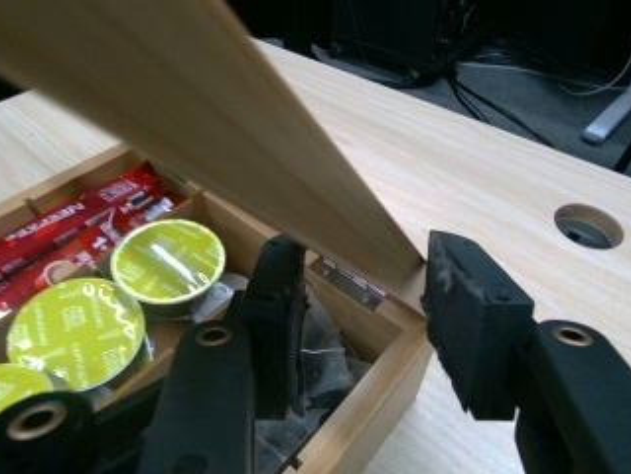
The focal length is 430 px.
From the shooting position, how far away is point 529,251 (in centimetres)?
30.9

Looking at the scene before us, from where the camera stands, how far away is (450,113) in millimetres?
443

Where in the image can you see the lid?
[156, 89]

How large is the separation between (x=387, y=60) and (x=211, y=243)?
5.596ft

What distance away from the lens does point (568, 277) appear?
293mm

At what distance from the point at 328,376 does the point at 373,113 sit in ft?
1.056

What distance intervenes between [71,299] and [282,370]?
16.2cm

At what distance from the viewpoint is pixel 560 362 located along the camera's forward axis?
0.060 m

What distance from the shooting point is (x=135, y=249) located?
21.3 centimetres

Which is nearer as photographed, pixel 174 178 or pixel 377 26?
pixel 174 178

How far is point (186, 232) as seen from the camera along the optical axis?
225 millimetres

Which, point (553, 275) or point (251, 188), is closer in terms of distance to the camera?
point (251, 188)

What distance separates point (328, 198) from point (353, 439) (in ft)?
0.377

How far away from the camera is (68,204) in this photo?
236 mm

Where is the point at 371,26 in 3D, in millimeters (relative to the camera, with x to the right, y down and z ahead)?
(216, -805, 1629)

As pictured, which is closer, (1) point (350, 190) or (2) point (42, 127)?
(1) point (350, 190)

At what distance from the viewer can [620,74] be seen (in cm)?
170.3

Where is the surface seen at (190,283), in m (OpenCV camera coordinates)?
(-0.059, 0.022, 0.205)
